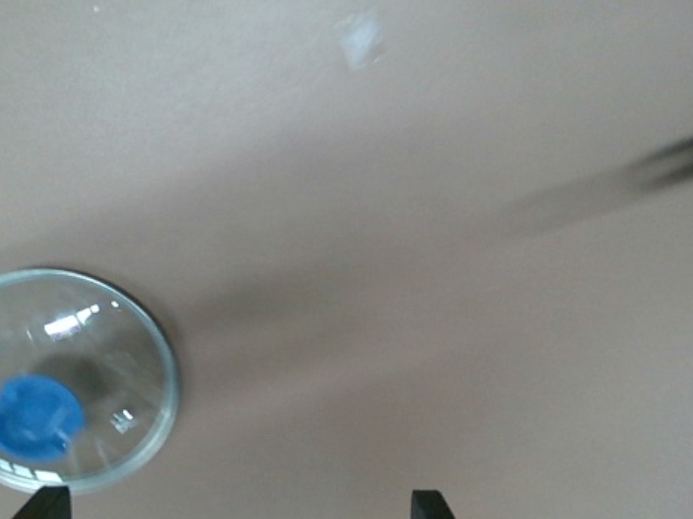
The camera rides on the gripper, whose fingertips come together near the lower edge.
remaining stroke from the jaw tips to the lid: 0.212 meters.
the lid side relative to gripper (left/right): Left.
